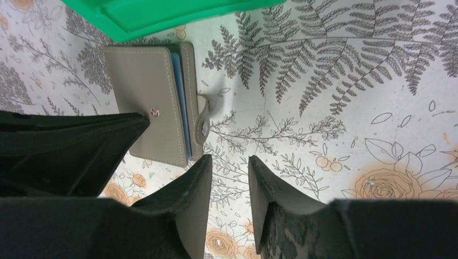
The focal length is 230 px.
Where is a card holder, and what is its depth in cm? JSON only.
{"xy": [139, 65], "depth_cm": 18.2}
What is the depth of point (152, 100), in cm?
19.3
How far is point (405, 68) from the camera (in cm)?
13.5
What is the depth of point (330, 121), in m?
0.16
